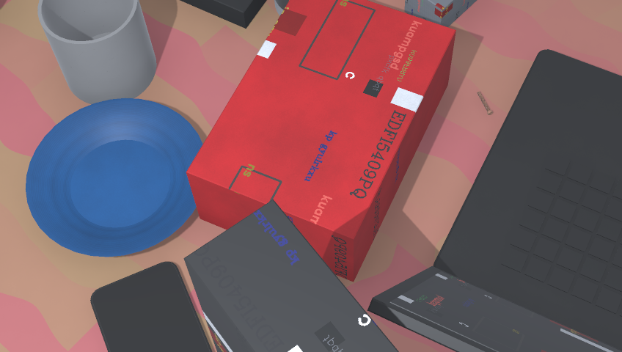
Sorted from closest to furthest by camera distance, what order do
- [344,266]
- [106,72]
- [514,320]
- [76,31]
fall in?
[514,320] < [344,266] < [106,72] < [76,31]

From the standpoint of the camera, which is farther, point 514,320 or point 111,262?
point 111,262

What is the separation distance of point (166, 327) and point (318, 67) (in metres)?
0.23

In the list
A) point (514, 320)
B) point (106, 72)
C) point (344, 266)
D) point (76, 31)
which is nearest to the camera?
point (514, 320)

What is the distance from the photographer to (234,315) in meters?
0.51

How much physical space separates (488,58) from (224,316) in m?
0.44

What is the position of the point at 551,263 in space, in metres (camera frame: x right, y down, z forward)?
(0.186, 0.068, 0.757)

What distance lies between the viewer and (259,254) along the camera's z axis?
527 mm

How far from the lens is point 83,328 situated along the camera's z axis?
757mm

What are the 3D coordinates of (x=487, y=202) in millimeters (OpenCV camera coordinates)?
(142, 21, 785)

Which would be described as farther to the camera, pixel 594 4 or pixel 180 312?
pixel 594 4

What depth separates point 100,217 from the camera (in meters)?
0.80

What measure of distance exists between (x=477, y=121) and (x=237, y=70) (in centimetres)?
21.7

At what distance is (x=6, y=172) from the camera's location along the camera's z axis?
0.83 metres

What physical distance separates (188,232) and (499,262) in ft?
0.82

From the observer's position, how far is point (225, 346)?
59.7 cm

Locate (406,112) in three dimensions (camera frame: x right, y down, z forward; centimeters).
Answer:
(7.3, -4.9, 75.0)

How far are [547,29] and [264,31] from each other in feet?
0.84

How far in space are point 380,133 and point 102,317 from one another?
256 millimetres

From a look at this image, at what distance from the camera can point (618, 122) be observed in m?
0.82

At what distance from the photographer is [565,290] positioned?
29.30 inches

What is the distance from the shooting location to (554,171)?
795 millimetres

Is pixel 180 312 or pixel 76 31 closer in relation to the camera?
pixel 180 312
